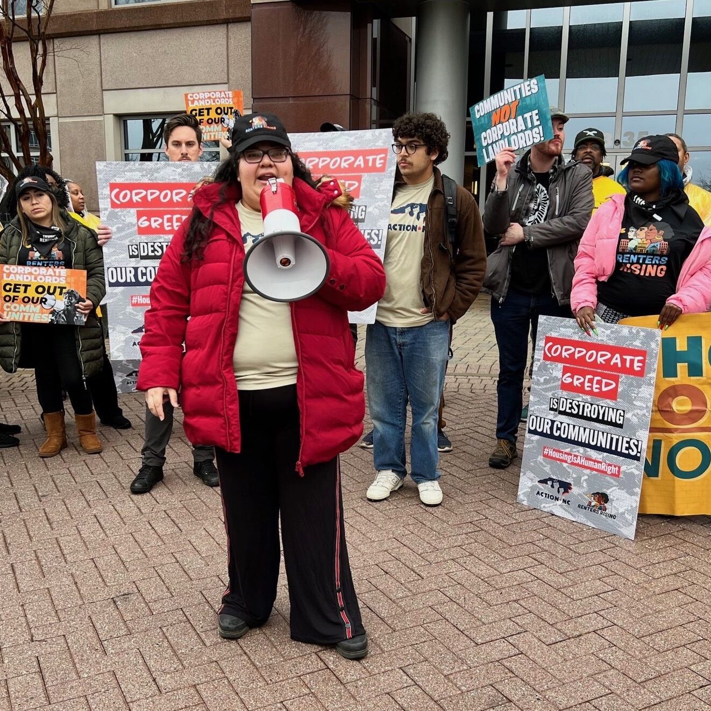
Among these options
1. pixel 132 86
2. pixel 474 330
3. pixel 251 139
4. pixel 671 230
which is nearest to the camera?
pixel 251 139

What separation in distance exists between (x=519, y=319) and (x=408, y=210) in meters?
1.12

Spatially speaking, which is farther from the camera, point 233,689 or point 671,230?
point 671,230

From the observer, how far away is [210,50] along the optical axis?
40.7ft

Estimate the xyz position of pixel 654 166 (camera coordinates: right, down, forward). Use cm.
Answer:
(163, -103, 410)

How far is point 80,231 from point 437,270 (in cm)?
277

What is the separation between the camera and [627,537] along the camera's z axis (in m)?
4.04

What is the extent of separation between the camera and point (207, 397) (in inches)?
107

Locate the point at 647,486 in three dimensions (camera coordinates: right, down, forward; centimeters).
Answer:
(166, 75, 429)

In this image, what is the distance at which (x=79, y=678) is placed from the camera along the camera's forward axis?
2795mm

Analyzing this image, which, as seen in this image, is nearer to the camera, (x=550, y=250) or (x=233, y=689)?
(x=233, y=689)

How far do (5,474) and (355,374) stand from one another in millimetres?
3329

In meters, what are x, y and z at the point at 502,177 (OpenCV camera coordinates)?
(0.88, -1.06, 4.50)

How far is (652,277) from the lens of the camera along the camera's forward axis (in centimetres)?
421

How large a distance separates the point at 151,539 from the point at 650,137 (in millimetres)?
3568

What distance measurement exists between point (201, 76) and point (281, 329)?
36.3 ft

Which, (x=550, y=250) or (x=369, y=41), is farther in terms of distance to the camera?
(x=369, y=41)

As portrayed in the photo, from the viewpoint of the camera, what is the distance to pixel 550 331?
14.5 feet

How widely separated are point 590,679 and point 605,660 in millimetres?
152

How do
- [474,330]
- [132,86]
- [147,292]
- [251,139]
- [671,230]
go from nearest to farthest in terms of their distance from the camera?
[251,139]
[671,230]
[147,292]
[474,330]
[132,86]

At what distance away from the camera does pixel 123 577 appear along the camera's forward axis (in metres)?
3.60

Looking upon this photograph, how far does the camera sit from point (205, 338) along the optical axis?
8.87 feet

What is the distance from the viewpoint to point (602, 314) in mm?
4453
